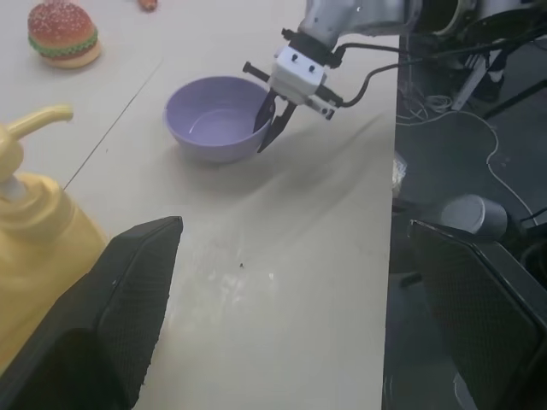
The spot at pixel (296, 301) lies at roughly 13.2 inches from the camera.
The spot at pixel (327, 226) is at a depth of 15.1 inches.
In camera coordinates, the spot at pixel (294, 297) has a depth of 13.3 inches.
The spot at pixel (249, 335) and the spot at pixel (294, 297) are 2.2 inches apart.
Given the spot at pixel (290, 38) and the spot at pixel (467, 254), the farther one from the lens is the spot at pixel (290, 38).
